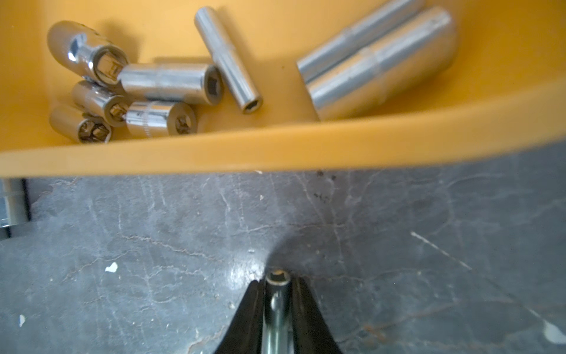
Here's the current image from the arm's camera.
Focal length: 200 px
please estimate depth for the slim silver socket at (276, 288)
Approximately 3.4 inches.
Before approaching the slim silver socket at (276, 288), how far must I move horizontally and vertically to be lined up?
Left by 0.0 inches, then up by 0.4 inches.
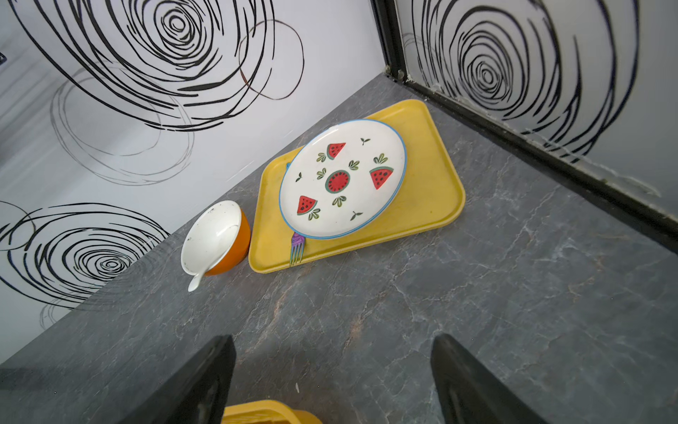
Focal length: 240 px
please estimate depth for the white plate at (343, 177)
Approximately 14.3 inches.
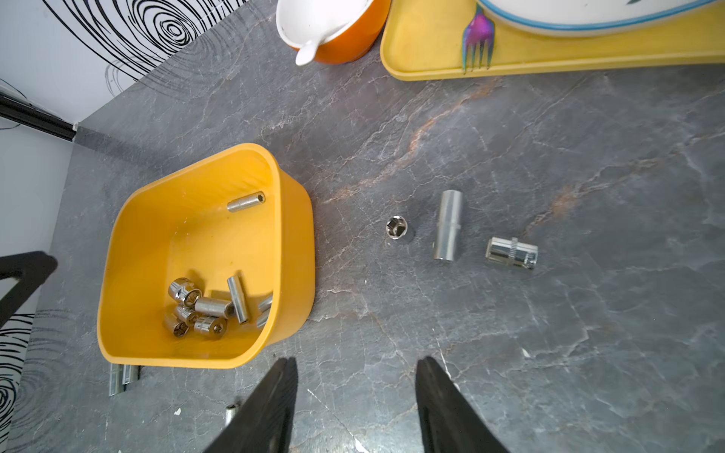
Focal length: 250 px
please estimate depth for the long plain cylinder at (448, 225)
Approximately 7.1 inches.
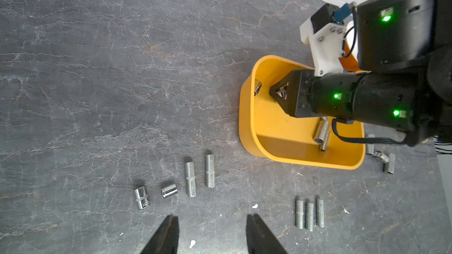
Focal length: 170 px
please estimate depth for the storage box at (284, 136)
Approximately 13.1 inches.
